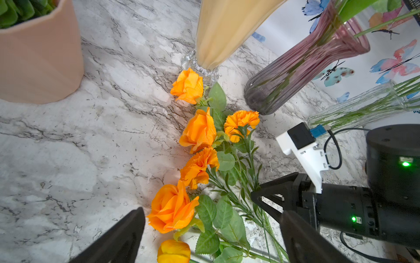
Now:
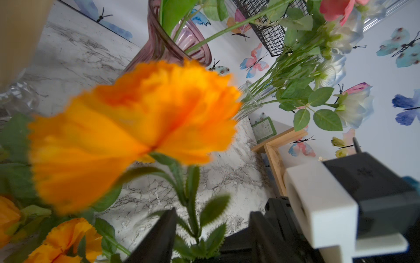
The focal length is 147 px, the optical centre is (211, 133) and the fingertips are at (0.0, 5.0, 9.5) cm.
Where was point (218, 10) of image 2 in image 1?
[389, 1]
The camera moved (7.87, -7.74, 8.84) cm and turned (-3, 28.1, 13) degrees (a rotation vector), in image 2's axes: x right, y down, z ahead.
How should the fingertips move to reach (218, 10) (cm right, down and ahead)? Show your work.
Same point in image 1: (389, 1)
Lens distortion: small
Corrected for the turn = (389, 1) rotated by (3, -28.1, -13) degrees = (253, 8)
Disparity in x = 253 - 218 = 35 px
Pixels from centre = 253 - 211 = 42 px
Depth = (focal length * move right - pixels from centre * move ahead) / disparity = (147 * 7.87 - 42 * 8.84) / 35 = (1156.89 - 371.28) / 35 = 785.61 / 35 = 22.4 cm
Right of the camera ≈ 1.0 cm
Down from the camera ≈ -17.6 cm
From the fingertips = (right, down, depth) - fingertips = (1.0, -17.6, 22.4) - (0.0, 5.0, 9.5) = (1.0, -22.6, 12.9) cm
Would the fingertips close on that exact spot? no
